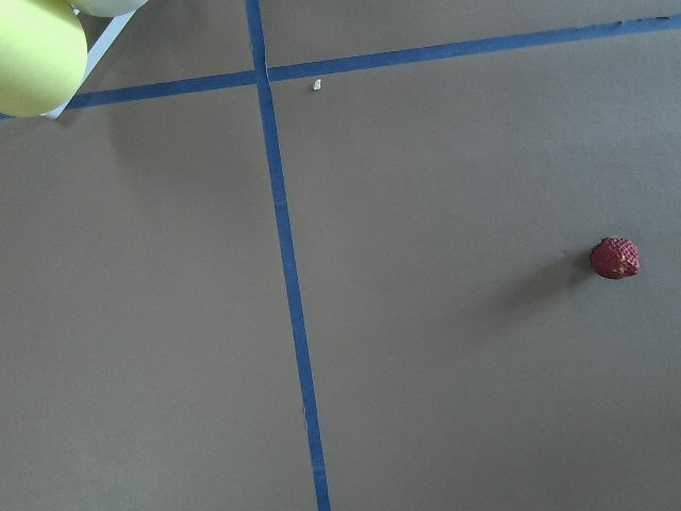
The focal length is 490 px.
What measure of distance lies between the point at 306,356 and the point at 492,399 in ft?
0.480

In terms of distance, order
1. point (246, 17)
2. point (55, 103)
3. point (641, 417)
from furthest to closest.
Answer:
point (641, 417)
point (246, 17)
point (55, 103)

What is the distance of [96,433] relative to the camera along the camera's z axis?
380mm

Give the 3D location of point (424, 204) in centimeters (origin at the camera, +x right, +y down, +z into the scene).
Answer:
(6.2, -4.0, 36.9)

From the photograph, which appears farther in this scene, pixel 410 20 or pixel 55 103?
pixel 410 20

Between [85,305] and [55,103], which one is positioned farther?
[85,305]

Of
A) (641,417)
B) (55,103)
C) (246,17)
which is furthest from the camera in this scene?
(641,417)

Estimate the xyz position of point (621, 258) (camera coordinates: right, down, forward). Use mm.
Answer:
(194, 0, 342)

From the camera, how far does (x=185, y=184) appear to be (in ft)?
1.200

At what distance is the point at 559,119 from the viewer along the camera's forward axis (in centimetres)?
36.5

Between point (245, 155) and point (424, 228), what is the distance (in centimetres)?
14.3

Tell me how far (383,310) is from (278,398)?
105 mm

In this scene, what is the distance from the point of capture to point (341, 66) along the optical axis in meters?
0.360

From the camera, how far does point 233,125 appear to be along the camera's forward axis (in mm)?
363

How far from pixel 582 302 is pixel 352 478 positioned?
222 millimetres

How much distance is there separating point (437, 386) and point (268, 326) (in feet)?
0.451

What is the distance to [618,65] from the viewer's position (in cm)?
36.2

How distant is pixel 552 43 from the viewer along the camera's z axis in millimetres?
360

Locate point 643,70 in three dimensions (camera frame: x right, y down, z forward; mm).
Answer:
(222, -138, 362)

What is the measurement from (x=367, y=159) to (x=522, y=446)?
25.1cm

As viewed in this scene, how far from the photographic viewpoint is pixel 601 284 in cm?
37.5

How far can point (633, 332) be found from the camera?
14.87 inches

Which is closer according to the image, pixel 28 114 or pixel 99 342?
pixel 28 114
